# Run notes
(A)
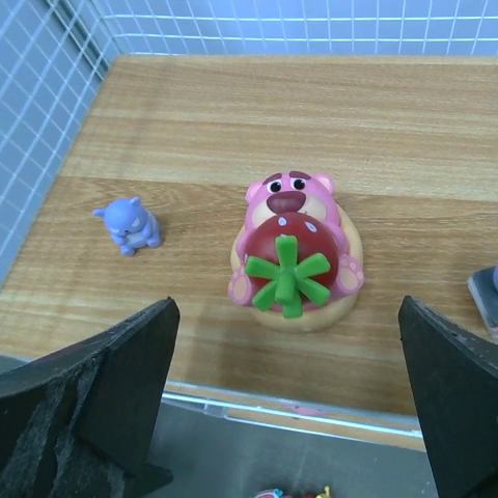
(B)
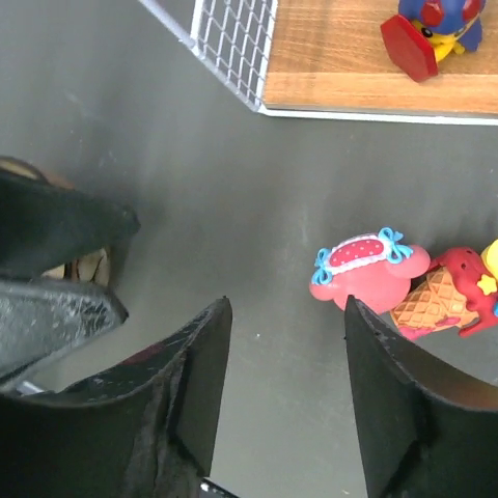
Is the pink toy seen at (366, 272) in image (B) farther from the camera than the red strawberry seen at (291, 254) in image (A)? Yep.
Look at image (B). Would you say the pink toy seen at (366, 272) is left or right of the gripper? right
